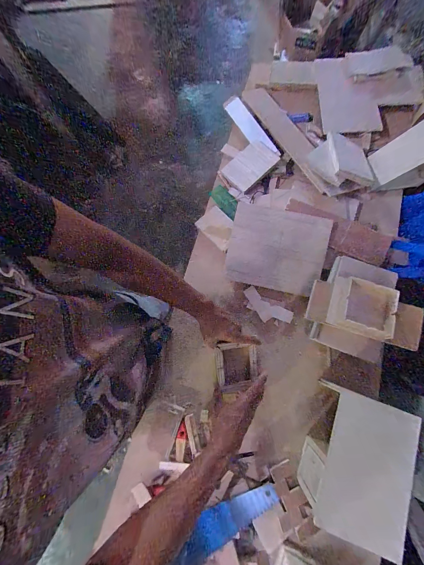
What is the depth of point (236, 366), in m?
0.53
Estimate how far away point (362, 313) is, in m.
0.48
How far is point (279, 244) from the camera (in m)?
0.59
